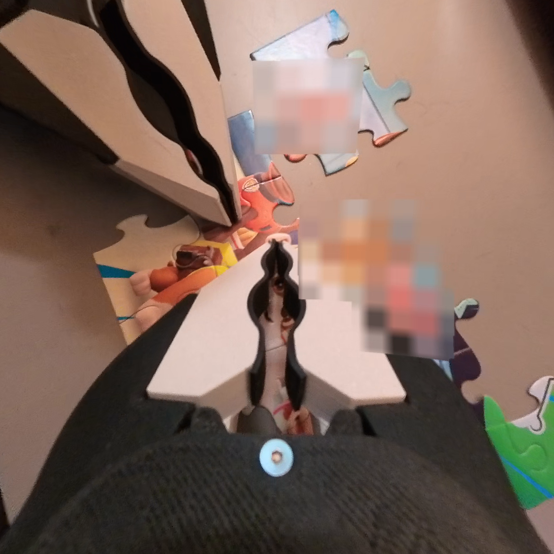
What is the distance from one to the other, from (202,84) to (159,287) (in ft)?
0.338

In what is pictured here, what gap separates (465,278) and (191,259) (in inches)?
6.20

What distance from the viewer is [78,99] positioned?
0.288ft

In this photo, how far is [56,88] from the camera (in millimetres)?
84

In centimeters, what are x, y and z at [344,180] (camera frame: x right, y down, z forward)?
(4.0, -5.7, 16.0)

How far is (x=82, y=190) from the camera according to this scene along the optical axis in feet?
0.517

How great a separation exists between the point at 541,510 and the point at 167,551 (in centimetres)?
21.1

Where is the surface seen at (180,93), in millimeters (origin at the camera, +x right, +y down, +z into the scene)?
(-39, -74, 108)

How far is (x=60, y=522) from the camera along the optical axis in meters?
0.044

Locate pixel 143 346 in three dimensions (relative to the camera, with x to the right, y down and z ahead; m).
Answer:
(-0.037, 0.019, 0.077)

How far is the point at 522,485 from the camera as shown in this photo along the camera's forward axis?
0.153m

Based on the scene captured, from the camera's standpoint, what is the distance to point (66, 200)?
15.7cm

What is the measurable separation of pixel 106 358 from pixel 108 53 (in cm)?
14.1

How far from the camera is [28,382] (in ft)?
0.501

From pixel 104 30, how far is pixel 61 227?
105mm

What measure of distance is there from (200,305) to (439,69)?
0.198 metres

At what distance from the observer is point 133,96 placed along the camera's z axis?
0.322 feet

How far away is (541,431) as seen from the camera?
15.4cm
